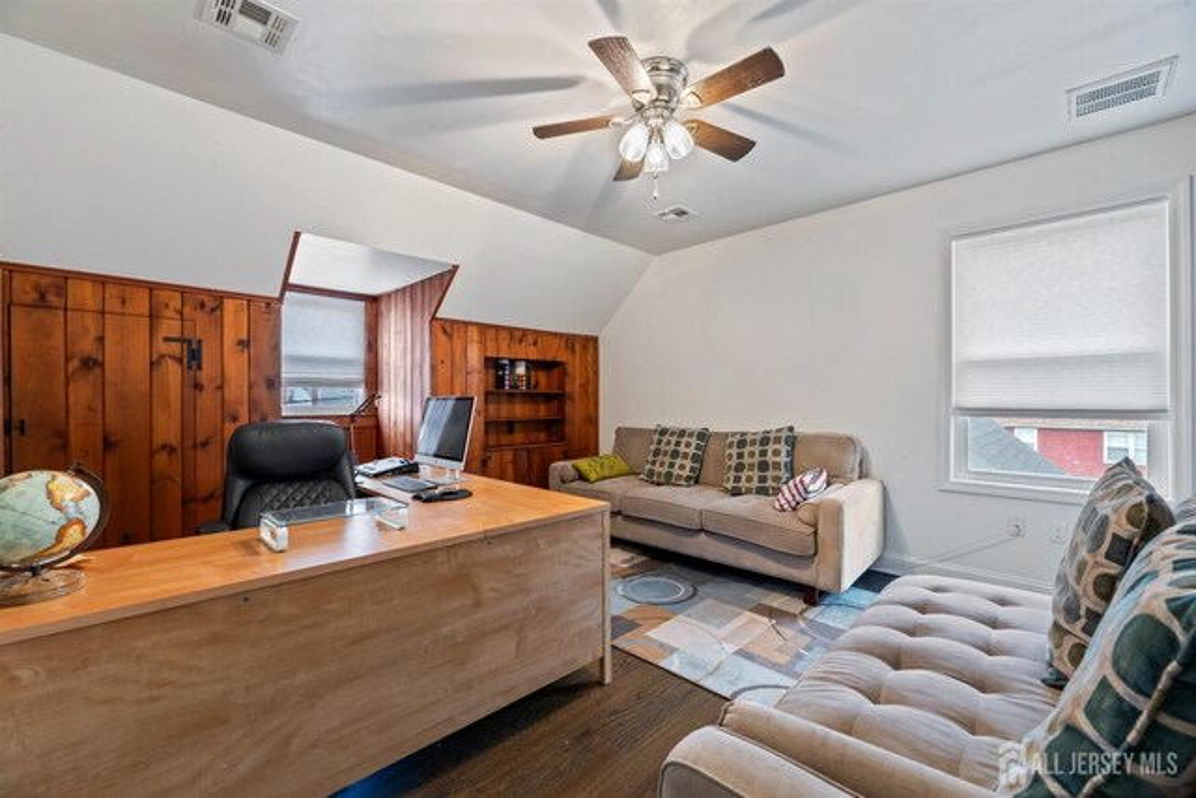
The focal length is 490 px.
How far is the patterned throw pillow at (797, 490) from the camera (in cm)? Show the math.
Opposite edges: (773, 506), (827, 471)
Physical size ≈ 40.2 cm
Apparent size = √((827 − 773)² + (506 − 471)²) = 64 px
Depth = focal length × physical size ÷ apparent size = 490 × 40.2 ÷ 64 = 307.8 cm
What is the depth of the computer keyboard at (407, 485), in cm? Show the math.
Opposite edges: (384, 480), (436, 488)
Physical size ≈ 26.9 cm
Apparent size = √((436 − 384)² + (488 − 480)²) = 53 px
Depth = focal length × physical size ÷ apparent size = 490 × 26.9 ÷ 53 = 248.7 cm
